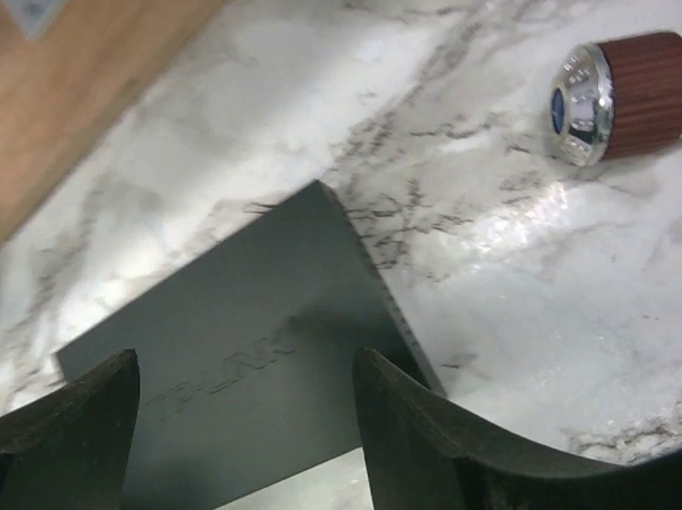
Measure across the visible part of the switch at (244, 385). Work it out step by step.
Physical size ≈ 9.7 cm
Edges: (181, 270), (293, 474)
Apparent size = √((293 - 181)² + (474 - 270)²) = 233 px
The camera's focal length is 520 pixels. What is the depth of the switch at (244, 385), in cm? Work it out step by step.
Depth = focal length · physical size / apparent size = 520 · 9.7 / 233 = 21.6 cm
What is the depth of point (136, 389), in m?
0.147
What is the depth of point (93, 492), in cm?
10.9
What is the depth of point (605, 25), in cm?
18.3
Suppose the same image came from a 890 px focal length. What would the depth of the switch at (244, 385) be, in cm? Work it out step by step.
Depth = focal length · physical size / apparent size = 890 · 9.7 / 233 = 37.1 cm
